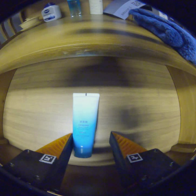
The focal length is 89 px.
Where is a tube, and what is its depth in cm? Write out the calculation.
Location: (85, 122)
Edge pixels: (72, 125), (96, 126)
Apparent size = sqrt((96 - 72)^2 + (126 - 125)^2) = 24 px
Real size: about 3.6 cm
Depth = focal length * real size / apparent size = 89 * 3.6 / 24 = 13.4 cm
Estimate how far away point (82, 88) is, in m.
0.171
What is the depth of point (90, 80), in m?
0.176
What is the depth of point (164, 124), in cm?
14.2
